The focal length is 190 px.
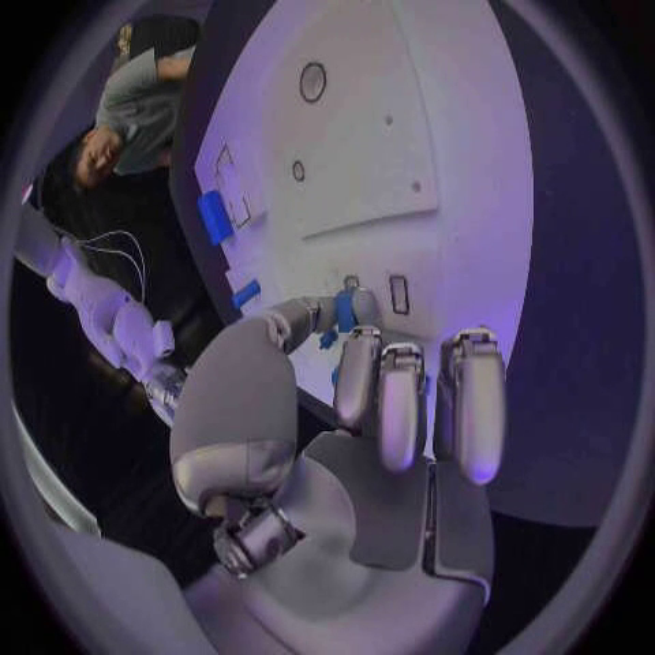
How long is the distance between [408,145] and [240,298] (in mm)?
213

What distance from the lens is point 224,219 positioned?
216 mm

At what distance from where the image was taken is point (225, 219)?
21.8 centimetres

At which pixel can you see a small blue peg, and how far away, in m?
(344, 313), 0.134 m

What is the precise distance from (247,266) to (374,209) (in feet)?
0.688

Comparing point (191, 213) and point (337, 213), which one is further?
point (191, 213)

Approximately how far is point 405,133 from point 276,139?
10.2 cm

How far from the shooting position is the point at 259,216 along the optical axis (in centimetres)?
16.6

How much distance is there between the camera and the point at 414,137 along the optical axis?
0.221 ft

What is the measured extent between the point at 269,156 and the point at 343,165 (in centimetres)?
7.8

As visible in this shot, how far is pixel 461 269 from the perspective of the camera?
3.48 inches

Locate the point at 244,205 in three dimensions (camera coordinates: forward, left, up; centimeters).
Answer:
(15.5, 8.4, 9.6)

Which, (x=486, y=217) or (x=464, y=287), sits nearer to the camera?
(x=486, y=217)

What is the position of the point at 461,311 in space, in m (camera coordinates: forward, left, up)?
(0.099, -0.081, 0.008)

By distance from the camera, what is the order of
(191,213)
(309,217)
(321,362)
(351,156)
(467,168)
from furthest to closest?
(191,213)
(321,362)
(309,217)
(351,156)
(467,168)

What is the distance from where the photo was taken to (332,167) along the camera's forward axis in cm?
10.1

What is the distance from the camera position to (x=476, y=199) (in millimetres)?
67

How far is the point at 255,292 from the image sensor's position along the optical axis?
229mm
